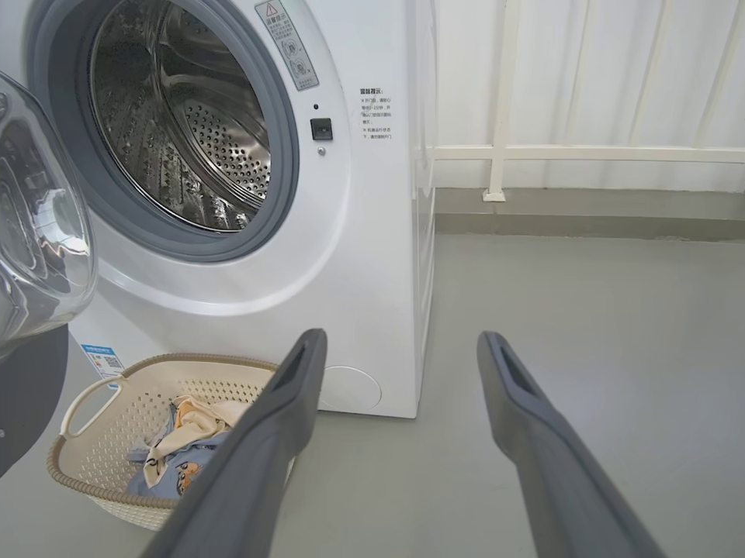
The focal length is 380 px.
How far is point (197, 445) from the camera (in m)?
0.511
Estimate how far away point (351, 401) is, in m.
0.578
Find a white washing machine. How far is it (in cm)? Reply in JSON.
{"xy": [309, 187], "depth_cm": 41.9}
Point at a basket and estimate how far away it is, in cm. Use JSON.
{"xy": [91, 470], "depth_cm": 47.6}
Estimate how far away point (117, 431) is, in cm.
52.4
